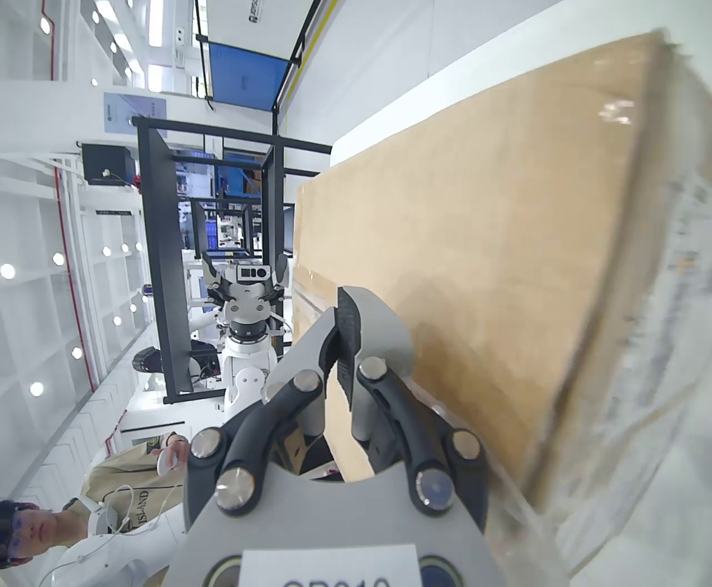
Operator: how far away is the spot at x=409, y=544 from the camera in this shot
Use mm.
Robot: About 46 mm from the camera.
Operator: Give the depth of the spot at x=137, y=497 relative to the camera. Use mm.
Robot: Depth: 783 mm.
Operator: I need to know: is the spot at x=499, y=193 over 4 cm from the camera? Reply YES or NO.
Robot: YES
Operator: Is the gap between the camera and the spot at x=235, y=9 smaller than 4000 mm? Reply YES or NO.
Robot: YES
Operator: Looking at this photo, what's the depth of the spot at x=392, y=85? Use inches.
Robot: Around 58.0 in.
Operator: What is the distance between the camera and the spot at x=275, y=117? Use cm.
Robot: Its depth is about 385.2 cm.
